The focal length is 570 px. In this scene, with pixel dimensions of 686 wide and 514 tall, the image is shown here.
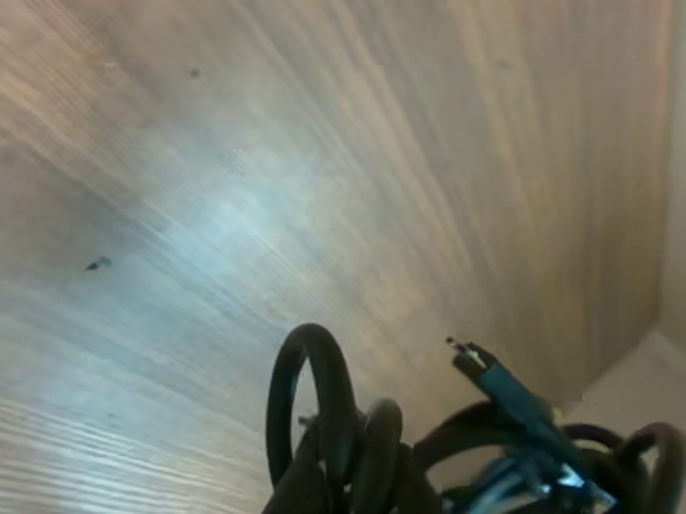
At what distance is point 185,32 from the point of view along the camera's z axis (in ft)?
0.827

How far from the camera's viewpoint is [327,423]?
0.087 m

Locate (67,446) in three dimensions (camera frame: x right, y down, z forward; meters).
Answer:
(-0.176, 0.121, 0.364)

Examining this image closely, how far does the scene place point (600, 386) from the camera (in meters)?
0.926

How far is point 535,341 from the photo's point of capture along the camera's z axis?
680 mm

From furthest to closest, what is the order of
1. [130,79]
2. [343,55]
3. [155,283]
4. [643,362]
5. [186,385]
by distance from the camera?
[643,362] > [186,385] > [155,283] > [343,55] > [130,79]

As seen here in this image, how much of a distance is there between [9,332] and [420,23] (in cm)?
27.2

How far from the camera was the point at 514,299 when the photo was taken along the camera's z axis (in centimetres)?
58.0

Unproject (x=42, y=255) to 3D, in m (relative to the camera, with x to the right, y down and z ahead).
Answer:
(-0.145, -0.001, 0.278)

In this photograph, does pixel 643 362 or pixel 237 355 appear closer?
pixel 237 355

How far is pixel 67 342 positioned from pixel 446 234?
0.904 feet

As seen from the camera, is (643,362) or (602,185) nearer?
(602,185)

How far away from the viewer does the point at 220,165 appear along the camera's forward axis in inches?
11.86

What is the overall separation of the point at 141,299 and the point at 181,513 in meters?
0.254

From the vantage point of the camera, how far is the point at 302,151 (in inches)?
12.79

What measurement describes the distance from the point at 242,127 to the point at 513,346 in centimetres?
46.3

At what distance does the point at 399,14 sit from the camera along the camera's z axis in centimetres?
30.5

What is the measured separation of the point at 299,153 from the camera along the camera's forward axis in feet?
1.063

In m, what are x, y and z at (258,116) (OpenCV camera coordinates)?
(-0.043, -0.072, 0.296)

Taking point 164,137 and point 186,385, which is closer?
point 164,137

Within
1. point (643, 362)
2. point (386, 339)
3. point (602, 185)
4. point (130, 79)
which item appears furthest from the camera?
point (643, 362)

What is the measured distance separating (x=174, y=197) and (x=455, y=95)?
7.33 inches

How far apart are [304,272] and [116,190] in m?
0.143
